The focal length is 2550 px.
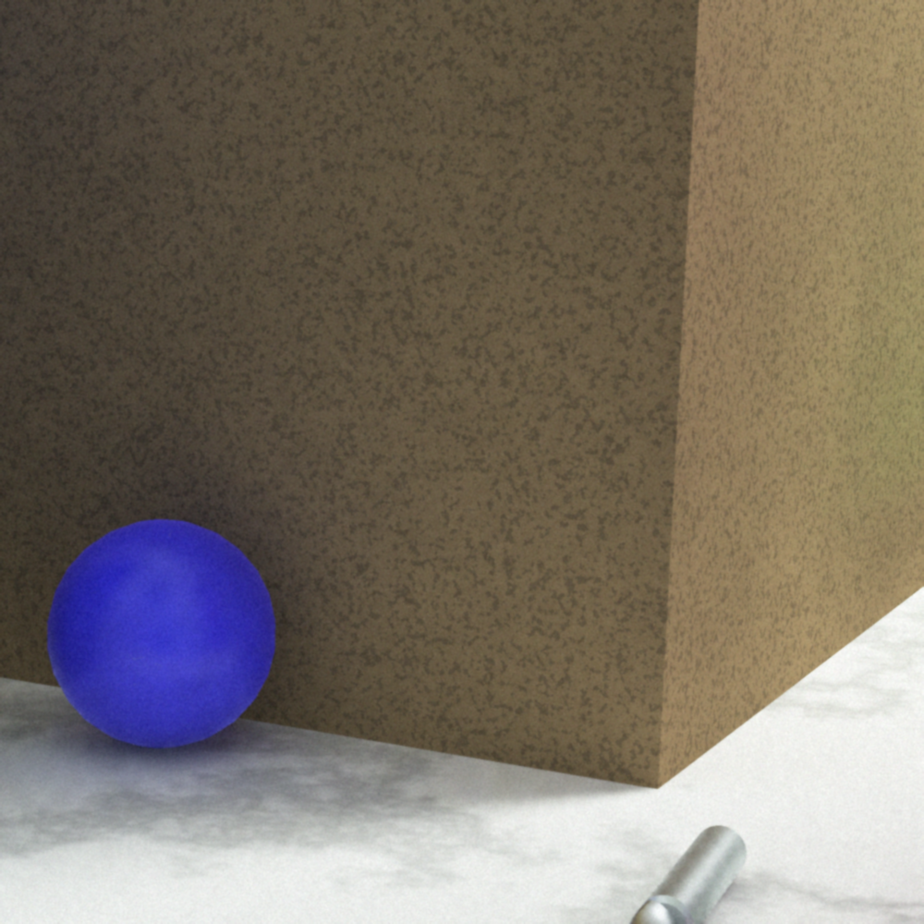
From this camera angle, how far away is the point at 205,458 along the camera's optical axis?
1.632 ft

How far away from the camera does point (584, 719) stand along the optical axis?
0.472 m

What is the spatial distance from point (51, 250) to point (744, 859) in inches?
7.40

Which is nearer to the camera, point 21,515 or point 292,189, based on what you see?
point 292,189

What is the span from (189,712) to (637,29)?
147 millimetres

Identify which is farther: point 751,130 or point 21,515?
point 21,515

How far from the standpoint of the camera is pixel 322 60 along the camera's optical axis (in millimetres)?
474

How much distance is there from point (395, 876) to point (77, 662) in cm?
8.2

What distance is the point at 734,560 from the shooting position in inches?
19.46

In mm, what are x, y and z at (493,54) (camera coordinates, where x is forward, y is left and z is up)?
(459, -6, 74)

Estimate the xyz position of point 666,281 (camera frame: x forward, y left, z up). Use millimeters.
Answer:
(452, -36, 32)

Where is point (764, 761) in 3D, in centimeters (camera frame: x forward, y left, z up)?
(48.7, -5.8, -5.7)

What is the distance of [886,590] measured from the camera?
605 millimetres

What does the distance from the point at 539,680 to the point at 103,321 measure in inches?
4.43

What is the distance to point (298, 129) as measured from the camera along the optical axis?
47.8cm

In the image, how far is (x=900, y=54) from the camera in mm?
565

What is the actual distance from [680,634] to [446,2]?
0.404 ft

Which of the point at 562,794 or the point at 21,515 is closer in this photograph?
the point at 562,794

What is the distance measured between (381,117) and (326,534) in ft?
0.263

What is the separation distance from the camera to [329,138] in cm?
47.6

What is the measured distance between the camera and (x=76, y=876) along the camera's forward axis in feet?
1.349
